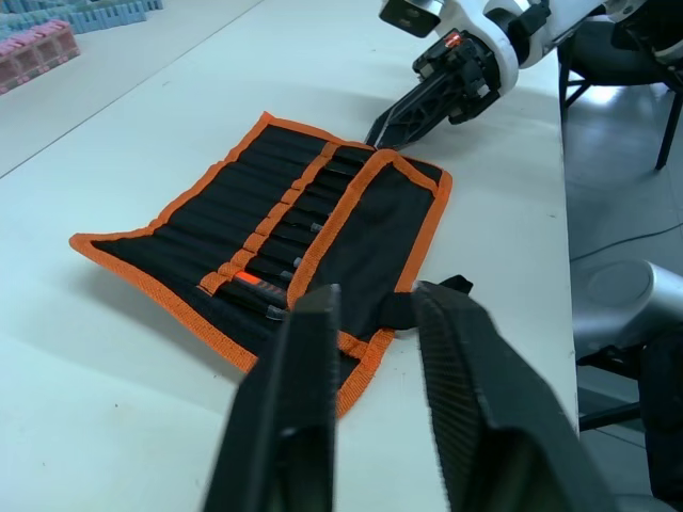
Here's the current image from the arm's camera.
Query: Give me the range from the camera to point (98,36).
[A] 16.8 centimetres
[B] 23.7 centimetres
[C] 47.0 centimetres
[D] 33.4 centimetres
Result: C
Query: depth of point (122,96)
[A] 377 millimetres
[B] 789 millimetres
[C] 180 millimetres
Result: A
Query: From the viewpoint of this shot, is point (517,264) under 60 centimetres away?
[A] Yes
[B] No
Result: A
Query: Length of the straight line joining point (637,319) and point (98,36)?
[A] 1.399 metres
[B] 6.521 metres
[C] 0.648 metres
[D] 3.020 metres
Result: C
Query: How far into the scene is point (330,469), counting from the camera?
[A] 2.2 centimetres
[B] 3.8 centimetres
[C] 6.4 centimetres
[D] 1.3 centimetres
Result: C
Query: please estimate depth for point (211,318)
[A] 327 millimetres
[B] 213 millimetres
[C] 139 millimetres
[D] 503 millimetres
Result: B
